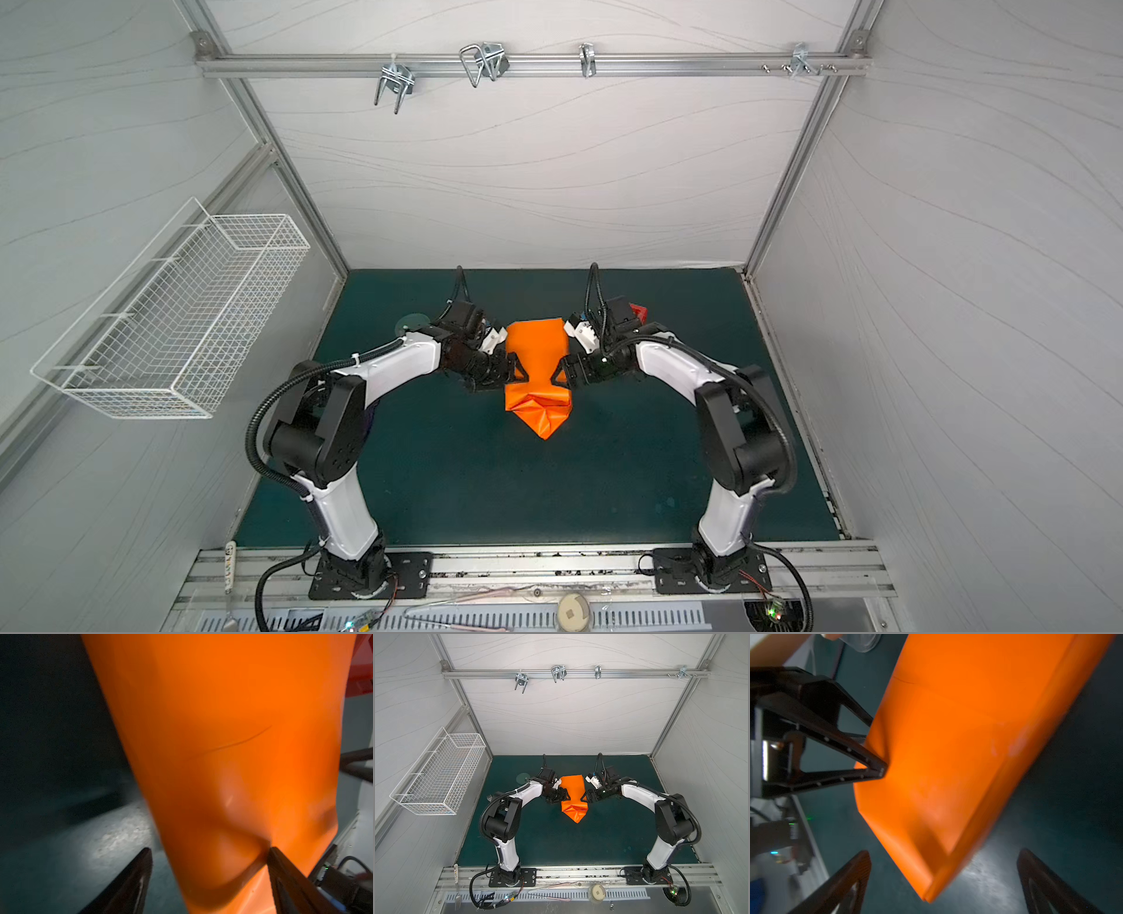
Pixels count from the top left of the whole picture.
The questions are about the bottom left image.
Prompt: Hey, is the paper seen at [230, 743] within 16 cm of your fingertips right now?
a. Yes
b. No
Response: a

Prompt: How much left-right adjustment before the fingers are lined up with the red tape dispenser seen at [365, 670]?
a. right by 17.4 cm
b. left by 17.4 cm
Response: a

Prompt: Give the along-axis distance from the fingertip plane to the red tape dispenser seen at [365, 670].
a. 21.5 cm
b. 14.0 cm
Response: b

